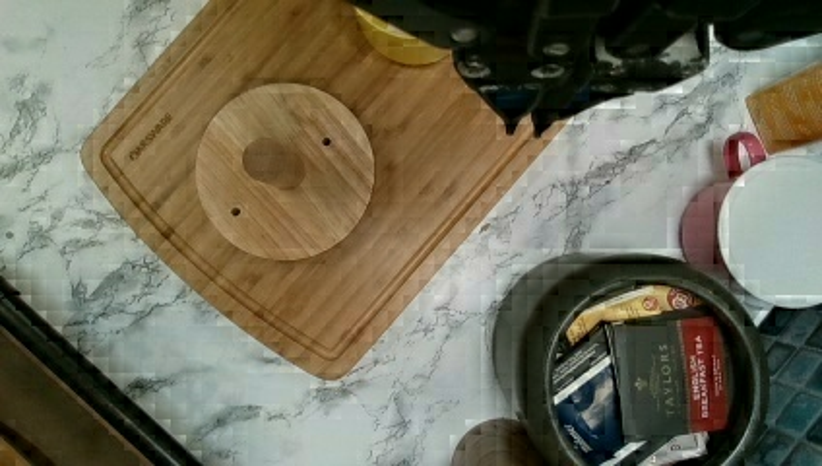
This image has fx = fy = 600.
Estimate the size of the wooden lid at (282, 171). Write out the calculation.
Real size: about 14.1 cm
Edges: (196, 171), (373, 171)
Size in the image = 373 - 196 = 177 px
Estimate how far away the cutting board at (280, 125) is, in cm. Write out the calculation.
Real size: about 29.7 cm
Edges: (179, 38), (441, 265)
Size in the image = sqrt((441 - 179)^2 + (265 - 38)^2) = 347 px
Depth = focal length * real size / size in the image = 600 * 29.7 / 347 = 51.4 cm
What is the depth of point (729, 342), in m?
0.40
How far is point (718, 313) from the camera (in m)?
0.39
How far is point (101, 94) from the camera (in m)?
0.53
